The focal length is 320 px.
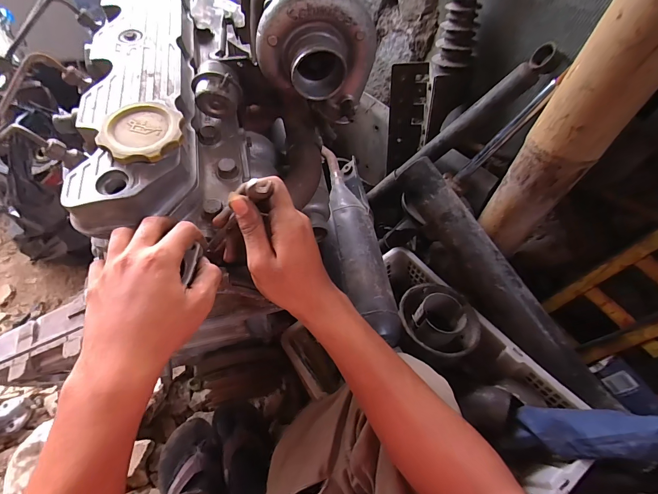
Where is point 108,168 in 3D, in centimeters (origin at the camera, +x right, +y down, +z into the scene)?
(-20.2, -7.2, 29.7)

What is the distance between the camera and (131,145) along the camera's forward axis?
30.1 cm

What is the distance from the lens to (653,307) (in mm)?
508

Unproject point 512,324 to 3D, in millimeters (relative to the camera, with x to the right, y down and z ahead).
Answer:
(321, 135, 567)

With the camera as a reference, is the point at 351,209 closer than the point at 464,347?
No

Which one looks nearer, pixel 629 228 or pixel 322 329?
pixel 322 329

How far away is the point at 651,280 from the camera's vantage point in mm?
500

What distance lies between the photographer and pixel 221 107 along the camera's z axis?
389mm

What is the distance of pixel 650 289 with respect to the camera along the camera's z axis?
0.502 metres

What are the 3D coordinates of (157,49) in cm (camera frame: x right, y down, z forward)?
(-20.2, -23.1, 38.1)

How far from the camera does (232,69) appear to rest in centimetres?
38.7

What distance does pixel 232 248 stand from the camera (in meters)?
0.310

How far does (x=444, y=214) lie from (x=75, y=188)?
0.531 meters

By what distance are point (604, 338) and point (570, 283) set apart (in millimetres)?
115

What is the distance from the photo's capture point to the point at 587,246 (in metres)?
0.600

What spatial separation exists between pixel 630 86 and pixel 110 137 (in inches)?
22.01

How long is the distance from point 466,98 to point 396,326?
1.503 ft

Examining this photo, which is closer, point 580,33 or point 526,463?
point 580,33

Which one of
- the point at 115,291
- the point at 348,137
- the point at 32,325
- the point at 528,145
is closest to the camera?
the point at 115,291

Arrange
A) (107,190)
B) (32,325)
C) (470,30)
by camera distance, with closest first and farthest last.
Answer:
(107,190) < (32,325) < (470,30)

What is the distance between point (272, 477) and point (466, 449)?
1.246 ft

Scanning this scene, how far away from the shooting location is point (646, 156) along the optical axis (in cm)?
50.1

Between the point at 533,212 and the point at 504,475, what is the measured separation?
40.2 centimetres
